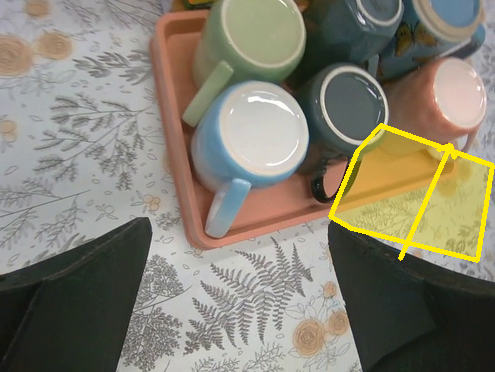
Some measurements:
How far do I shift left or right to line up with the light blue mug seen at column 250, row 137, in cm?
0.7 centimetres right

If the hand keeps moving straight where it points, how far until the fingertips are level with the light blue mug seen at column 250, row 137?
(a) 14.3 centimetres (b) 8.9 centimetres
(b)

